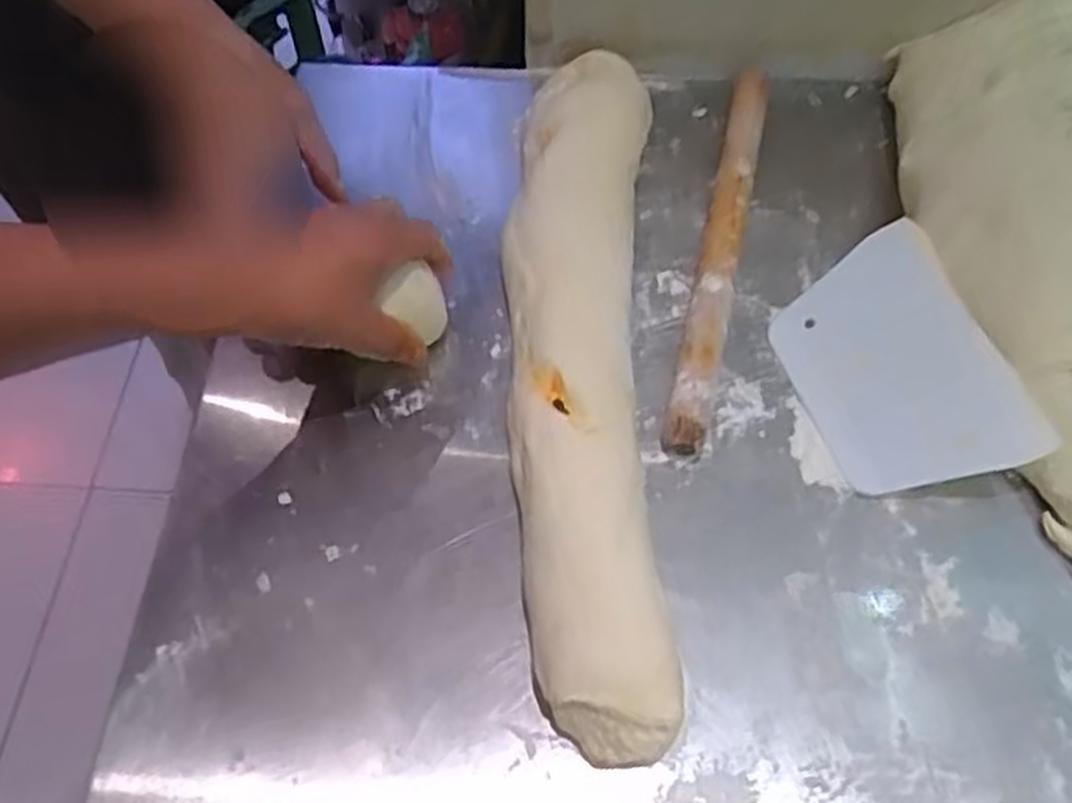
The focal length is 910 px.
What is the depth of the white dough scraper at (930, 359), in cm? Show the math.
Opposite edges: (863, 238), (1014, 468)
Physical size ≈ 14.7 cm
Size in pixels = √((1014 − 863)² + (468 − 238)²) = 275 px
Distance from the camera = focal length × physical size ÷ size in pixels = 910 × 14.7 ÷ 275 = 48.6 cm
